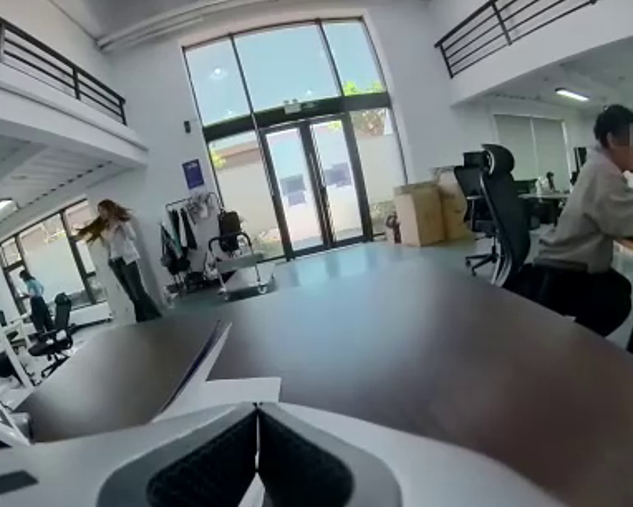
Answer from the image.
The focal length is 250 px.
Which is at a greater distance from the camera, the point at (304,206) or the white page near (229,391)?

The point at (304,206)

